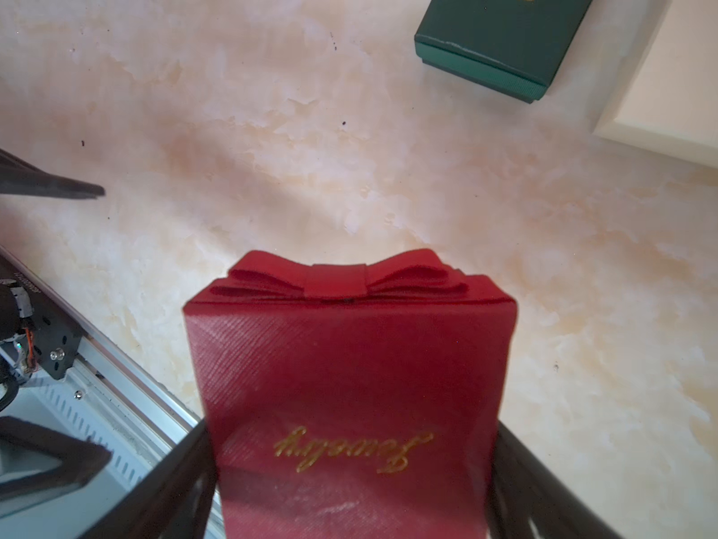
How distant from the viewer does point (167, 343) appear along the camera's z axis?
29.7cm

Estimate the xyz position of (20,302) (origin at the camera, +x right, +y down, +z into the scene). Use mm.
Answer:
(-378, 35, 320)

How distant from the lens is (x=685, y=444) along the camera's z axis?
0.204m

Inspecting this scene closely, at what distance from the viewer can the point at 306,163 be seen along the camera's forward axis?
245 mm

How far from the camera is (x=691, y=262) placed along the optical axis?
0.635 ft

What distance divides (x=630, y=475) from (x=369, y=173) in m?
0.262

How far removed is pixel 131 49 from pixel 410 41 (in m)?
0.270

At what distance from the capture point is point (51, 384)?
0.335 meters

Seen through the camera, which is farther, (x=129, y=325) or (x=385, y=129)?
(x=129, y=325)

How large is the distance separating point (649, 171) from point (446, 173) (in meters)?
0.120

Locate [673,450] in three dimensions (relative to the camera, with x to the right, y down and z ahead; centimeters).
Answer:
(20.1, 10.8, 20.5)

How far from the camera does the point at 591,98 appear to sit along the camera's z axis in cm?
19.7

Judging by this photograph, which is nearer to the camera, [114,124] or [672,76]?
[672,76]

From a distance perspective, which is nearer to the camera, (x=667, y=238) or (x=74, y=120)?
(x=667, y=238)

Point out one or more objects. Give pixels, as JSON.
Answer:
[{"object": "box", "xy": [347, 363]}]

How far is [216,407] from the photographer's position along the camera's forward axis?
70 millimetres

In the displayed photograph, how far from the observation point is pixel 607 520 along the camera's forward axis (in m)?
0.218

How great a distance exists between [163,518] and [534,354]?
0.225 metres
